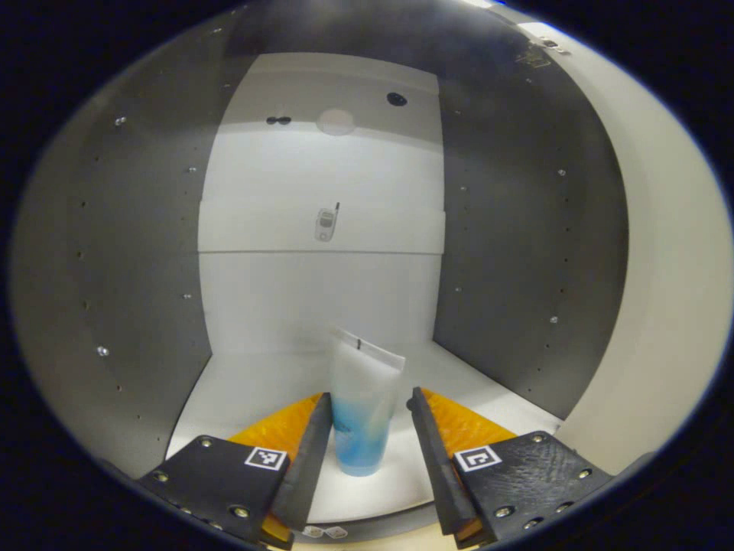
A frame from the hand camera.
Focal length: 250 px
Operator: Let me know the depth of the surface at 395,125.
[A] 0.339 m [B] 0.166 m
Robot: A
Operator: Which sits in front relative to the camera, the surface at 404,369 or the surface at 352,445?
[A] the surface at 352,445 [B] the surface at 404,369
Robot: A
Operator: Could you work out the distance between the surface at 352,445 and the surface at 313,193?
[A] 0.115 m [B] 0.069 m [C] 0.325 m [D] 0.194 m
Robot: C
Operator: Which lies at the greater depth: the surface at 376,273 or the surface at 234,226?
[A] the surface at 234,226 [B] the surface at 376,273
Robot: B
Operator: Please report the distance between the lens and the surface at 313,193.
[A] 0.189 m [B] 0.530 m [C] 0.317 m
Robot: C
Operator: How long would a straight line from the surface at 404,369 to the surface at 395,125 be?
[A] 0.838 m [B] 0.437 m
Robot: B
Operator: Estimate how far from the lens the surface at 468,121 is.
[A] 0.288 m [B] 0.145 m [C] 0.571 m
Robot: A
